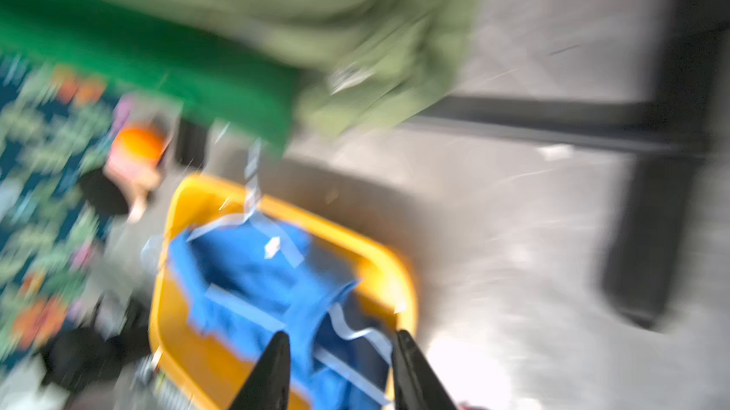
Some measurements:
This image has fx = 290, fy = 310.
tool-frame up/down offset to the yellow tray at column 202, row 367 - down 29.4 cm
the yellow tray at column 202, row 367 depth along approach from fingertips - 18.0 cm
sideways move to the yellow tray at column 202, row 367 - left 17.7 cm
